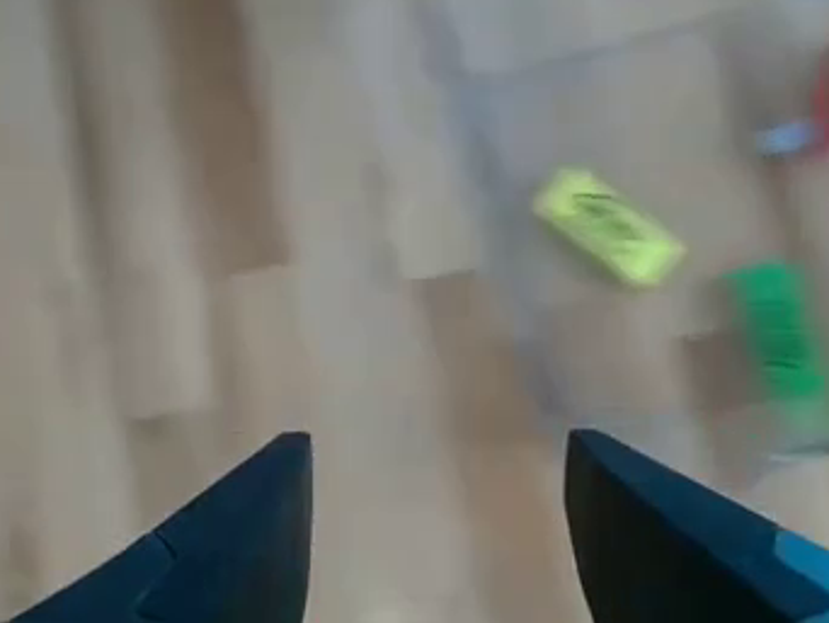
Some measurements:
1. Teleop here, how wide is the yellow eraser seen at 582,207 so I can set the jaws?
22 mm
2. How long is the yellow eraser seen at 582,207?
57 mm
